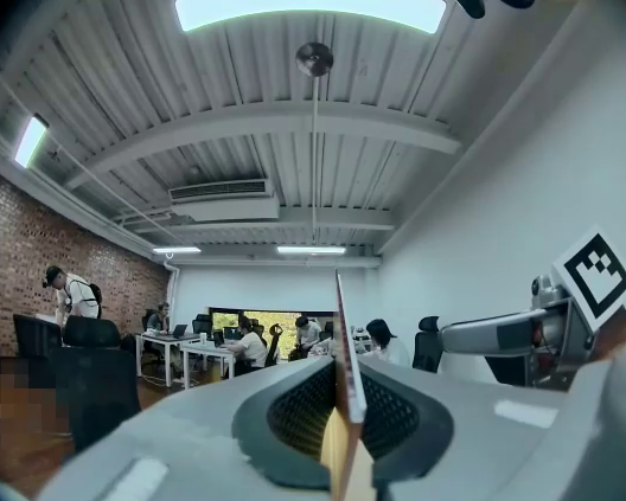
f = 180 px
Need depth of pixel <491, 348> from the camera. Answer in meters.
It's about 0.081 m away.
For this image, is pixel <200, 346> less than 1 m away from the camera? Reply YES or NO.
NO.
